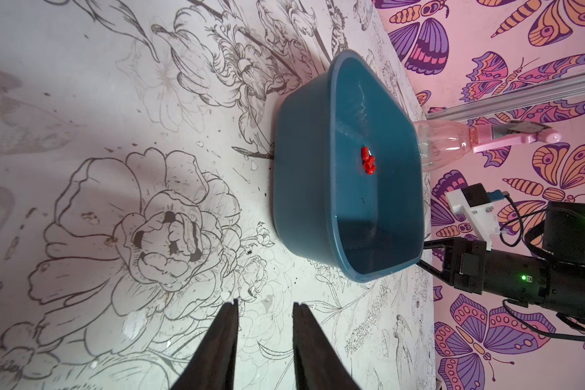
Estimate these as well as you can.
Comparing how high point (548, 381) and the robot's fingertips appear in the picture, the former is lower.
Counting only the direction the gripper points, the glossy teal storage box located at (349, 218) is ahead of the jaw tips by 162 mm.
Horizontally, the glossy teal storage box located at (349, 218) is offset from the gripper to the right.
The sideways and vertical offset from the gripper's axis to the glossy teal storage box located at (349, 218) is 103 mm to the right and 61 mm down.
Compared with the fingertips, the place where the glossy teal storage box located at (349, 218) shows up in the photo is higher.
